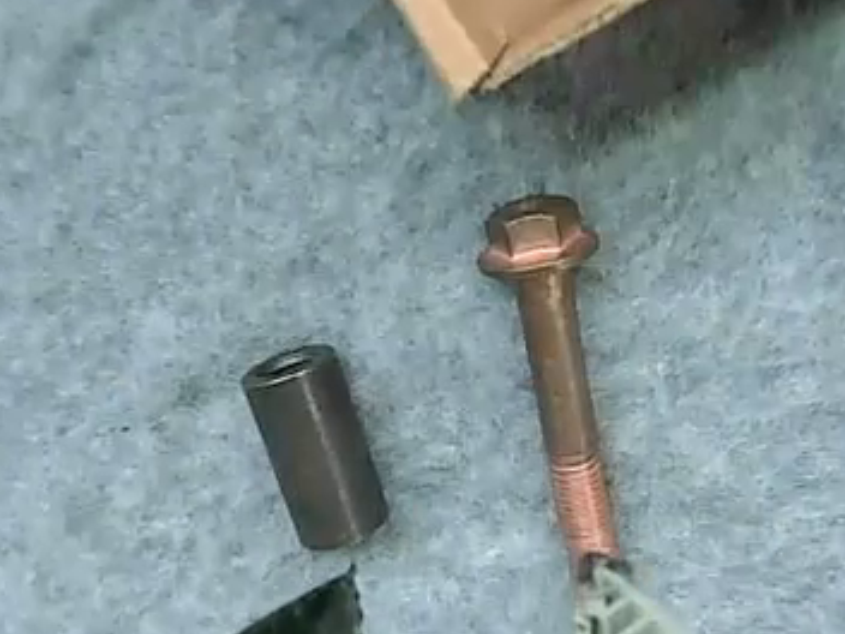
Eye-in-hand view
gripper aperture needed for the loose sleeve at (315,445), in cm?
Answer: Around 1.7 cm.
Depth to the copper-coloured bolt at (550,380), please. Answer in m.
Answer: Around 0.186 m.
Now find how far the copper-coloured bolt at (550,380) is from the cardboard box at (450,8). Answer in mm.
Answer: Around 67 mm.
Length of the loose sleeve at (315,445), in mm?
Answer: Around 37 mm.
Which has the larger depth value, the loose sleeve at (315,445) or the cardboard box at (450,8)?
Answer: The loose sleeve.
